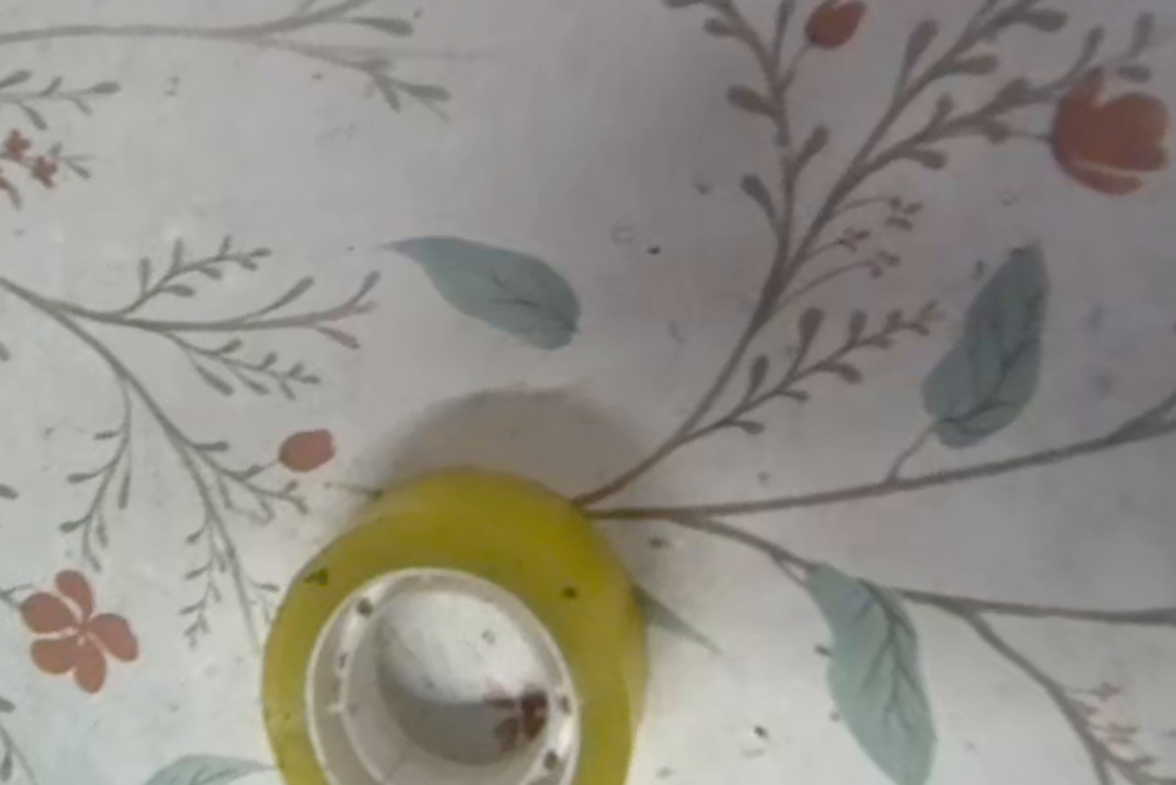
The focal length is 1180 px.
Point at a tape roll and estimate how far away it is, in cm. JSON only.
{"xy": [453, 675], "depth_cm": 16.6}
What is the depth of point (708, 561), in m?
0.154
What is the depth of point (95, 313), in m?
0.173
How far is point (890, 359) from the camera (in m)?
0.145
